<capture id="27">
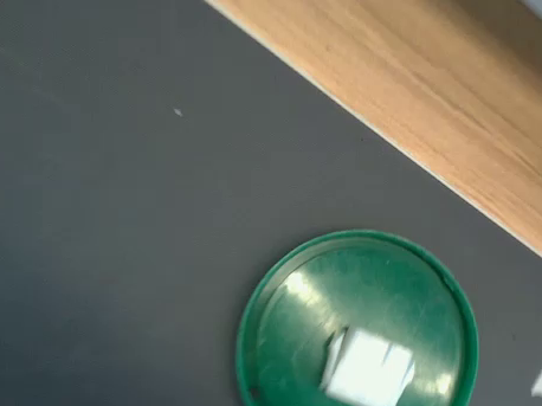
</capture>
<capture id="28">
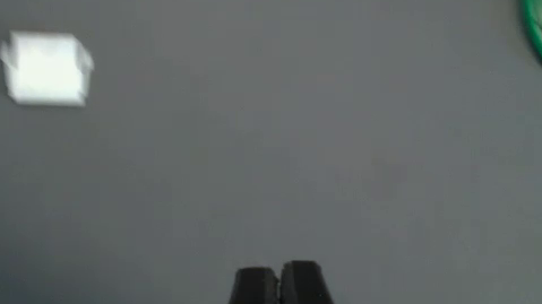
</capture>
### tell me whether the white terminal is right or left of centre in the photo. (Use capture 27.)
right

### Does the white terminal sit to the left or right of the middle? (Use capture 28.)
left

